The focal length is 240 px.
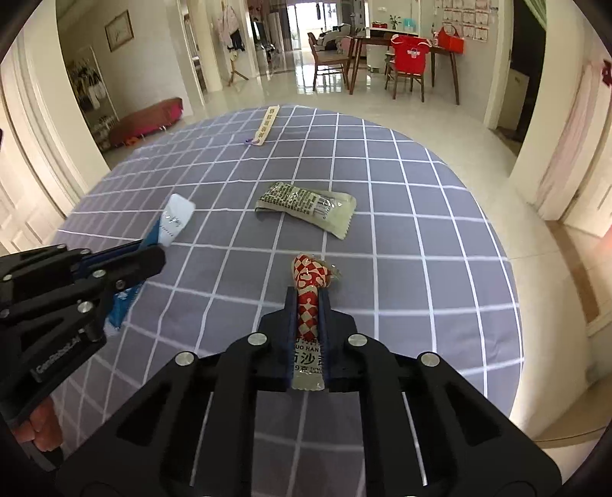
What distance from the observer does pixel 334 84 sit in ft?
8.603

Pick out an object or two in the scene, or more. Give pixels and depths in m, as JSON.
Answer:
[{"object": "pale green wrapper", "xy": [306, 204], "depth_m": 0.166}, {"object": "grey checked tablecloth", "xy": [402, 229], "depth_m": 0.156}]

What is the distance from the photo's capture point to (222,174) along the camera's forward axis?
0.218 meters

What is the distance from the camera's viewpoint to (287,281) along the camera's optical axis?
0.138 metres

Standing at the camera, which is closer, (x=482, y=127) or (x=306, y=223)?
(x=306, y=223)

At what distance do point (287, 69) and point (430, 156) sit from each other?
458.7cm

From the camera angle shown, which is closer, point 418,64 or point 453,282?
point 453,282

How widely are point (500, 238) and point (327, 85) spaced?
2692 millimetres

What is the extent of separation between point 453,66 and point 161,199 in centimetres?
318.2

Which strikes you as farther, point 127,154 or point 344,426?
point 127,154

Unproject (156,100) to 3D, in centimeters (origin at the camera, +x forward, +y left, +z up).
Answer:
(222.7, 195.9, 175.6)

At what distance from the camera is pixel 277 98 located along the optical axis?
2.421 meters

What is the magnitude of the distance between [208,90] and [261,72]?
1077mm

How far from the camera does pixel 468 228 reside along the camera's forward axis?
15.1 centimetres

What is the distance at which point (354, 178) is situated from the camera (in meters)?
0.193

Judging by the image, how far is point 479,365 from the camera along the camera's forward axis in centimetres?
9.3

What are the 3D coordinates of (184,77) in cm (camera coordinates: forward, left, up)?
(217.0, 153.3, 197.5)

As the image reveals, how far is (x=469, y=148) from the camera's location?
4.874ft
